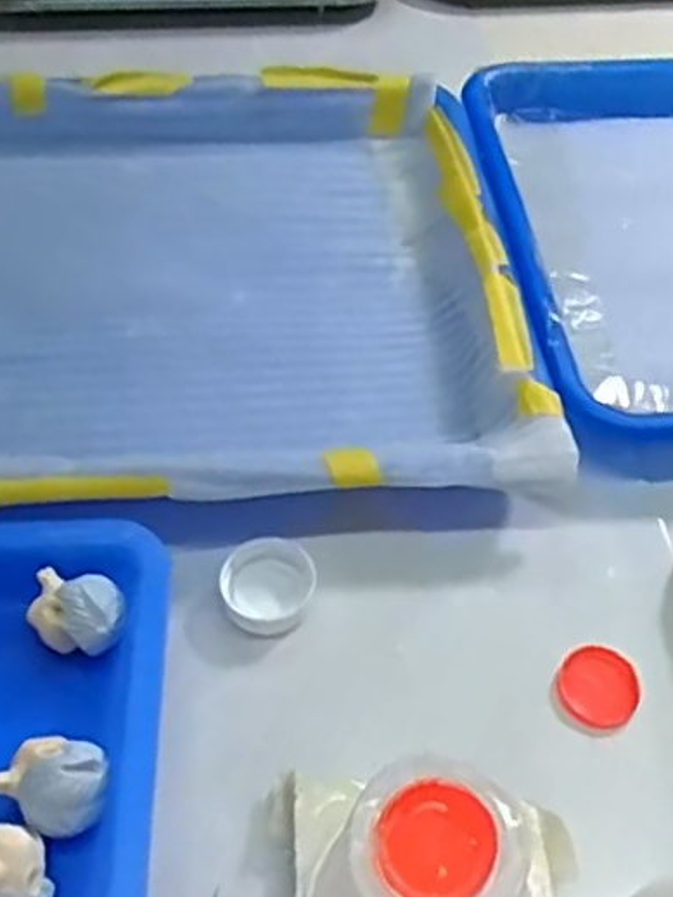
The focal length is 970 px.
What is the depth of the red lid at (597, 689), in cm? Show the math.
Opposite edges: (597, 645), (597, 733)
True size ≈ 2.8 cm
Size in pixels = 733 - 645 = 88 px
Distance from the camera = focal length · true size / size in pixels = 970 · 2.8 / 88 = 30.9 cm
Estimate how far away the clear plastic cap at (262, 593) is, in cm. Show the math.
Opposite edges: (267, 537), (267, 638)
True size ≈ 3.3 cm
Size in pixels = 638 - 537 = 101 px
Distance from the camera = focal length · true size / size in pixels = 970 · 3.3 / 101 = 31.7 cm
